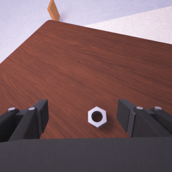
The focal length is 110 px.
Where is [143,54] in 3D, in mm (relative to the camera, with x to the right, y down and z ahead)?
(130, -71, 259)

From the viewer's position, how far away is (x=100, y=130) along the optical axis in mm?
198

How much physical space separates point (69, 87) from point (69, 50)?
13.2 centimetres

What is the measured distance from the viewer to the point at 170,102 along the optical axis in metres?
0.199

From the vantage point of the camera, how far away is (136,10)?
1.432 meters

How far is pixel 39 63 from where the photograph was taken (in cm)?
32.4

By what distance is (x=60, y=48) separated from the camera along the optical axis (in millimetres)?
338

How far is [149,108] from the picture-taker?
20.1cm

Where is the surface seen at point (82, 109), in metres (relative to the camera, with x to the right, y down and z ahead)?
(-0.008, 0.048, 0.225)

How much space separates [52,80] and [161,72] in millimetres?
246

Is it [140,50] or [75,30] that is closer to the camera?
[140,50]

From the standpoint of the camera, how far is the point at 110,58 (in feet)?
0.898

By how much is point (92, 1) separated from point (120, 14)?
0.680 meters

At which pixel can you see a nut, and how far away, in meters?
(93, 113), 0.205 meters

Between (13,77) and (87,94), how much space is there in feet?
0.815

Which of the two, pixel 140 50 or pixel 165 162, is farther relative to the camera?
pixel 140 50

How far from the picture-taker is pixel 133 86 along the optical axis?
22.6cm

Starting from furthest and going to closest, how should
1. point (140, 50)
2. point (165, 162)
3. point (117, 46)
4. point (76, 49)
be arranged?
point (76, 49) > point (117, 46) > point (140, 50) > point (165, 162)
